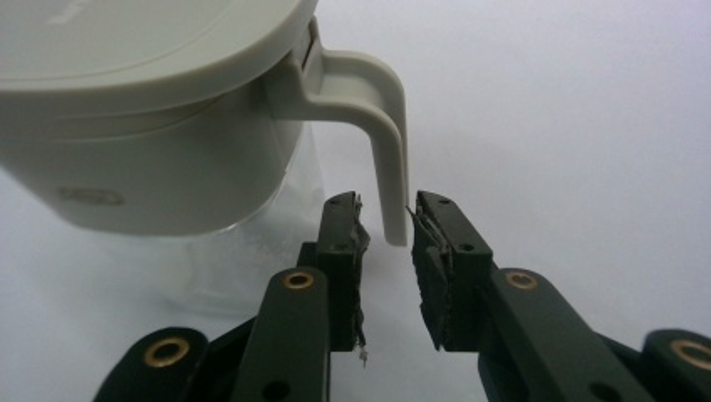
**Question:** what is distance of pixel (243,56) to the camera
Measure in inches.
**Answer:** 2.6 inches

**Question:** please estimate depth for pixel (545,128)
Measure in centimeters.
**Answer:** 20.4 centimeters

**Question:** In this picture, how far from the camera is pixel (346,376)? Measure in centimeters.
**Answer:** 13.6 centimeters

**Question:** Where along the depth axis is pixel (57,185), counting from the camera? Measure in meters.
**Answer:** 0.082 meters

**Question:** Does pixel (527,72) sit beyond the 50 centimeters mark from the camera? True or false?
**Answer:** false

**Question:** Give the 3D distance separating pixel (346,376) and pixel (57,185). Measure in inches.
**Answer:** 4.3 inches

